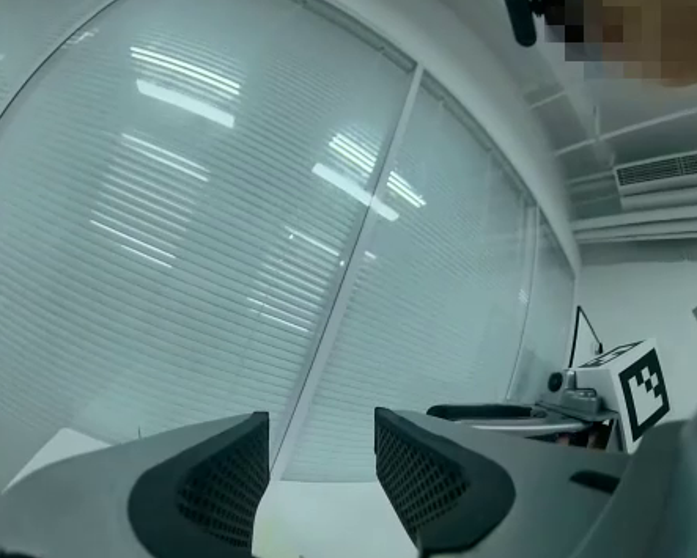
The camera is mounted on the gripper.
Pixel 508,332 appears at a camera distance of 110 cm.
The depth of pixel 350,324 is 64 cm.
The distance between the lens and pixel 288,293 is 56 cm.
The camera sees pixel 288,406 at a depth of 54 cm.
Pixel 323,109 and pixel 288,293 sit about 56 cm from each other.
